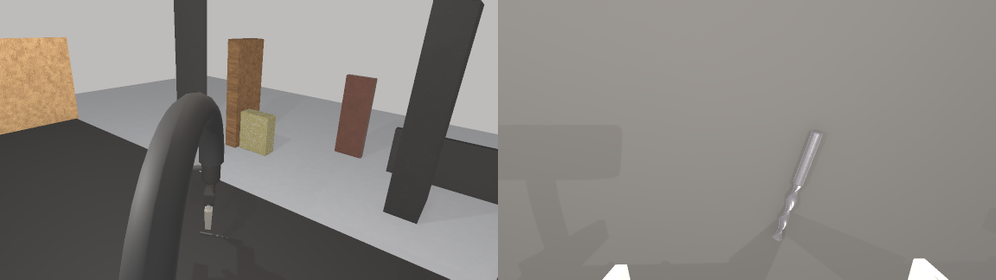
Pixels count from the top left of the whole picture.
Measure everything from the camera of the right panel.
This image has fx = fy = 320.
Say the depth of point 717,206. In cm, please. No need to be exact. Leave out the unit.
21
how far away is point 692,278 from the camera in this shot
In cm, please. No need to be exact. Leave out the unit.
24
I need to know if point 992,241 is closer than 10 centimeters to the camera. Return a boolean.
False
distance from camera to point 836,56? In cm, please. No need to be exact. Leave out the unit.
18
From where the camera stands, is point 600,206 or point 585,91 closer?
point 585,91
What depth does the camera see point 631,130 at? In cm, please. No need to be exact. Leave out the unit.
19
